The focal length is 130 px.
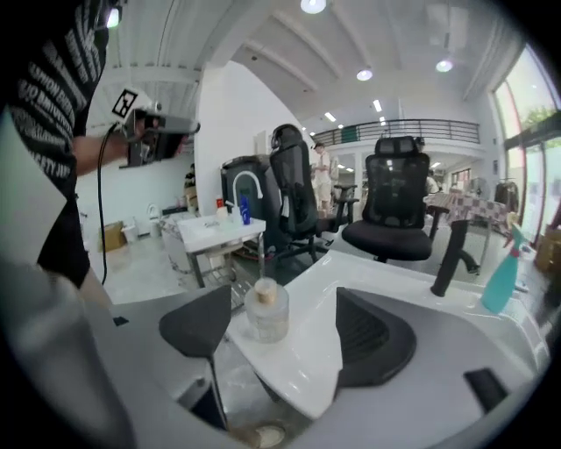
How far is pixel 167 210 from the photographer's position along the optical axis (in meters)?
1.80

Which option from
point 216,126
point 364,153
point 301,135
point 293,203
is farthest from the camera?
point 364,153

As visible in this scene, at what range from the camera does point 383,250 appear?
0.56 m

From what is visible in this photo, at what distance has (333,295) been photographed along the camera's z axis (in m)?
0.27

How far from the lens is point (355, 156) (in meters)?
5.02

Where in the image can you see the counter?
(307, 355)

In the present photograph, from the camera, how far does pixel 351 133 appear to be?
16.164 ft

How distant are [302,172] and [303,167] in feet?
0.10

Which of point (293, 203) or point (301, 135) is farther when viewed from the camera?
point (293, 203)

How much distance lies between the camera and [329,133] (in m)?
5.62

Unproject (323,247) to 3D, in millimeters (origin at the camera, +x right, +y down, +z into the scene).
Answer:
(412, 243, 1248)

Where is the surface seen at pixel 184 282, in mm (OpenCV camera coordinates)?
(-1216, 751, 1359)

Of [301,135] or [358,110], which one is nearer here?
[301,135]

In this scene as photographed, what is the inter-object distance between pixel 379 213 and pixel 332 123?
303.84 inches

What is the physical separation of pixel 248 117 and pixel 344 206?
2.61 meters

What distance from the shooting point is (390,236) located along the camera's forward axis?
641mm

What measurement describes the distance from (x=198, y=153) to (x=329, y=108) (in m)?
7.40

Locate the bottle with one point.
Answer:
[266,309]

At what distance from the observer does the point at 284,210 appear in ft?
3.55
